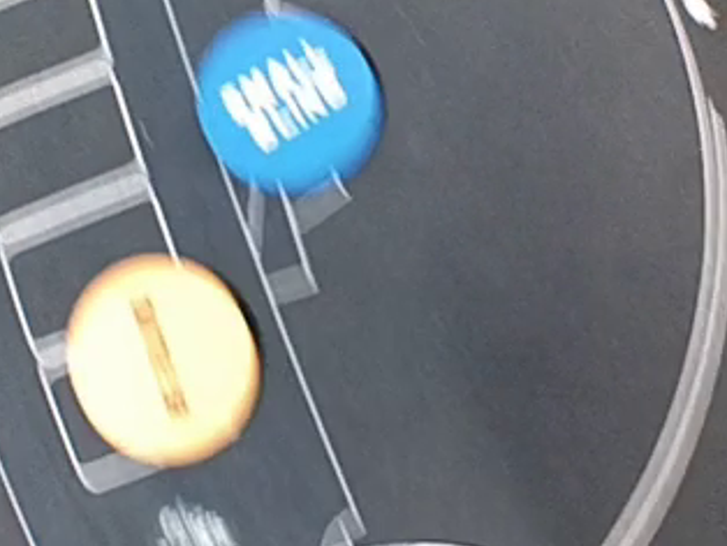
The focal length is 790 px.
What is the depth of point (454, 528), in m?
0.210
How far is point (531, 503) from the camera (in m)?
0.215
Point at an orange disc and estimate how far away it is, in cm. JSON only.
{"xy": [163, 355], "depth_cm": 19.6}
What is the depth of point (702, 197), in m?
0.229
